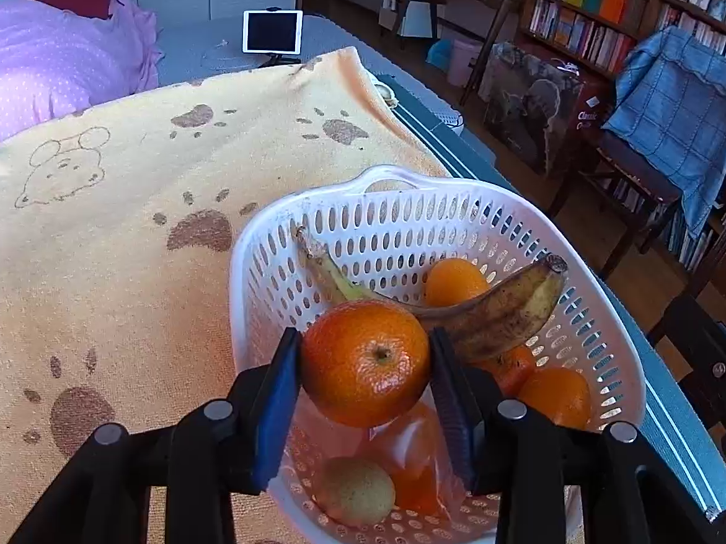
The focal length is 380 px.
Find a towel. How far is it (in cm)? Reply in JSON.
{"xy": [49, 288], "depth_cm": 18.7}
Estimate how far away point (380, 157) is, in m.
0.332
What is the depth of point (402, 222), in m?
0.208
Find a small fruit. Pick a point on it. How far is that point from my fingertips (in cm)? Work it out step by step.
Where the fingertips would meet: at (363, 339), depth ≈ 13.1 cm
Small fruit: at (366, 352), depth ≈ 10.0 cm
Forward = object depth - fingertip depth = 10.0 - 13.1 = -3.1 cm
Right of the fingertips ≈ 0.1 cm
Down from the fingertips ≈ -0.5 cm
Straight-line distance = √(forward² + right² + down²) = √((-3.1)² + 0.1² + (-0.5)²) = 3.1 cm
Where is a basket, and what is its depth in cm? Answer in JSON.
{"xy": [387, 235], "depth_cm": 20.9}
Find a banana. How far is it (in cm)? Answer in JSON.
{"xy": [490, 324], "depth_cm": 15.0}
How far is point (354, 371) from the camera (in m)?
0.098
